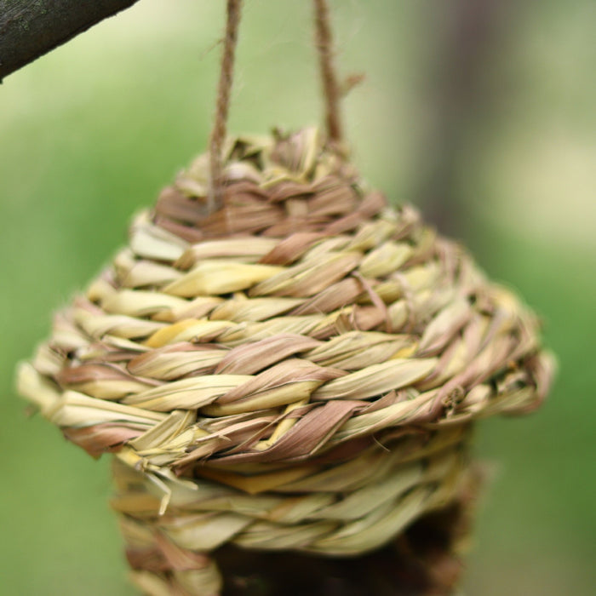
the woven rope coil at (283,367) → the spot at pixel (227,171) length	2 in
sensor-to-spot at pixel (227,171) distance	9 in
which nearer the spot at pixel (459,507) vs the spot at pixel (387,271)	The spot at pixel (387,271)
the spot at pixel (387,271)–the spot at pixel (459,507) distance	3 in
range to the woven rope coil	8 in
